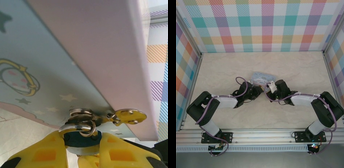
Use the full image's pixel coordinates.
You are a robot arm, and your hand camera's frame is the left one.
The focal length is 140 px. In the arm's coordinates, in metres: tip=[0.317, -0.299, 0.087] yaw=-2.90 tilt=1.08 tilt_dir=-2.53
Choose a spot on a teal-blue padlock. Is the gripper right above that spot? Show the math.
Teal-blue padlock: pixel (78, 140)
Where the gripper would land: (83, 141)
Gap right in the picture ≈ -0.007 m
Gap up in the picture ≈ 0.005 m
Picture right, in the arm's axes = (cos(yaw), sin(yaw)) = (cos(-2.90), sin(-2.90)) = (-0.971, -0.239)
Picture up, in the arm's axes = (-sin(yaw), cos(yaw)) = (0.239, -0.971)
Move = gap right * picture right + gap up * picture up = -0.007 * (-0.971, -0.239) + 0.005 * (0.239, -0.971) = (0.008, -0.003) m
New position = tip + move = (0.317, -0.299) + (0.008, -0.003) = (0.325, -0.302) m
Distance to move = sqrt(0.008^2 + (-0.003)^2) = 0.009 m
Lined up (within 0.02 m)? 0.009 < 0.02, so yes
